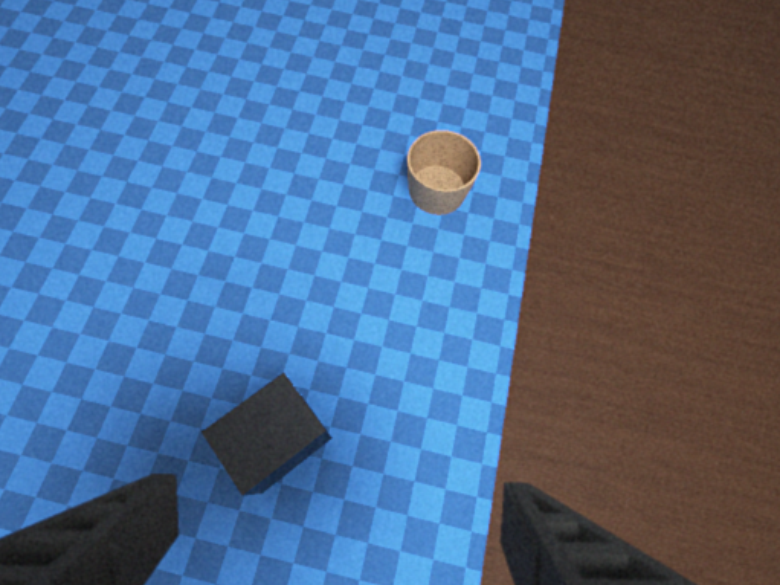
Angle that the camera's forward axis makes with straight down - 22°
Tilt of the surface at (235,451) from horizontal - 0°
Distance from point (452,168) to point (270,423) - 0.295 m
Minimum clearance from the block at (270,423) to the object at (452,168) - 0.198 m
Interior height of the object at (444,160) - 0.044 m
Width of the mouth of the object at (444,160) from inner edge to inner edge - 0.061 m
